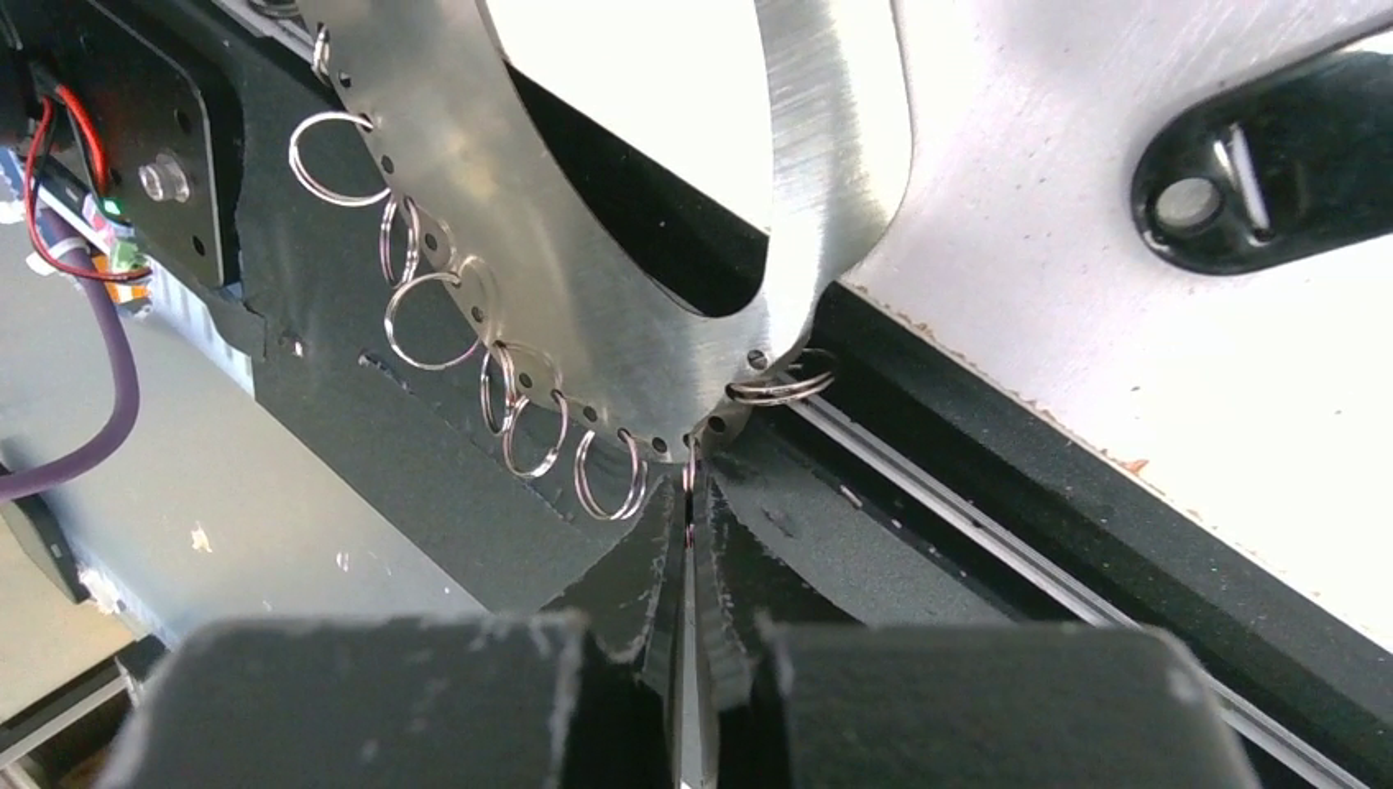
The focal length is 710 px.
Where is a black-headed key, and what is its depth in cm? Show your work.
Location: (1265, 165)
Edges: (1248, 86), (1297, 259)
Apparent size = √((1297 − 1248)² + (259 − 86)²) = 180 px
Actual size ≈ 2.1 cm
Depth = focal length × actual size / apparent size = 710 × 2.1 / 180 = 8.3 cm
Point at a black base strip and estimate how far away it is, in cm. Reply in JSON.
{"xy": [1052, 543], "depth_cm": 12.1}
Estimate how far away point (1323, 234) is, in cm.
8.0
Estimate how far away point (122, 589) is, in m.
0.50
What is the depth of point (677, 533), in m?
0.11
